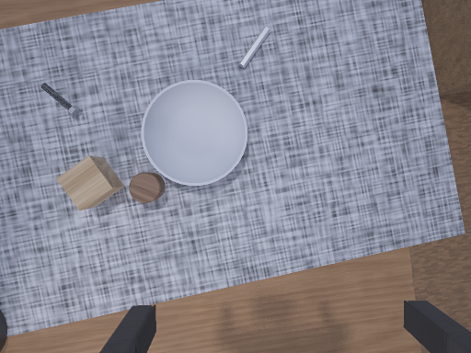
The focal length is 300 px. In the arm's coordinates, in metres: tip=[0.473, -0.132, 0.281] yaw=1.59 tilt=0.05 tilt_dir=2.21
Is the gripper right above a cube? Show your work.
Cube: pixel (90, 182)
Where the gripper would land: (239, 218)
Gap right in the image ≈ -0.165 m
Gap up in the image ≈ 0.049 m
Image right, in the arm's axes = (cos(yaw), sin(yaw)) = (cos(1.59), sin(1.59)) = (-0.019, 1.000)
Image up, in the arm's axes = (-sin(yaw), cos(yaw)) = (-1.000, -0.019)
Move = gap right × image right + gap up × image up = -0.165 × (-0.019, 1.000) + 0.049 × (-1.000, -0.019) = (-0.046, -0.166) m
Goal = tip + move = (0.473, -0.132) + (-0.046, -0.166) = (0.427, -0.298) m
Length of the move = √((-0.046)² + (-0.166)²) = 0.172 m
Lined up (within 0.02 m)? 0.172 ≥ 0.02, so no
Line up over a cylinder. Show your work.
Cylinder: pixel (146, 187)
Where the gripper would land: (239, 218)
Gap right in the image ≈ -0.107 m
Gap up in the image ≈ 0.043 m
Image right, in the arm's axes = (cos(yaw), sin(yaw)) = (cos(1.59), sin(1.59)) = (-0.019, 1.000)
Image up, in the arm's axes = (-sin(yaw), cos(yaw)) = (-1.000, -0.019)
Move = gap right × image right + gap up × image up = -0.107 × (-0.019, 1.000) + 0.043 × (-1.000, -0.019) = (-0.041, -0.108) m
Goal = tip + move = (0.473, -0.132) + (-0.041, -0.108) = (0.432, -0.240) m
Length of the move = √((-0.041)² + (-0.108)²) = 0.116 m
Lined up already (within 0.02 m)? 0.116 ≥ 0.02, so no
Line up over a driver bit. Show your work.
Driver bit: pixel (254, 47)
Where the gripper would land: (239, 218)
Gap right in the image ≈ 0.021 m
Gap up in the image ≈ 0.213 m
Image right, in the arm's axes = (cos(yaw), sin(yaw)) = (cos(1.59), sin(1.59)) = (-0.019, 1.000)
Image up, in the arm's axes = (-sin(yaw), cos(yaw)) = (-1.000, -0.019)
Move = gap right × image right + gap up × image up = 0.021 × (-0.019, 1.000) + 0.213 × (-1.000, -0.019) = (-0.213, 0.017) m
Goal = tip + move = (0.473, -0.132) + (-0.213, 0.017) = (0.260, -0.115) m
Length of the move = √((-0.213)² + 0.017²) = 0.214 m
Lined up already (within 0.02 m)? 0.214 ≥ 0.02, so no
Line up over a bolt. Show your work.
Bolt: pixel (61, 100)
Where the gripper would land: (239, 218)
Gap right in the image ≈ -0.212 m
Gap up in the image ≈ 0.147 m
Image right, in the arm's axes = (cos(yaw), sin(yaw)) = (cos(1.59), sin(1.59)) = (-0.019, 1.000)
Image up, in the arm's axes = (-sin(yaw), cos(yaw)) = (-1.000, -0.019)
Move = gap right × image right + gap up × image up = -0.212 × (-0.019, 1.000) + 0.147 × (-1.000, -0.019) = (-0.143, -0.215) m
Goal = tip + move = (0.473, -0.132) + (-0.143, -0.215) = (0.330, -0.347) m
Length of the move = √((-0.143)² + (-0.215)²) = 0.258 m
Lined up already (within 0.02 m)? 0.258 ≥ 0.02, so no
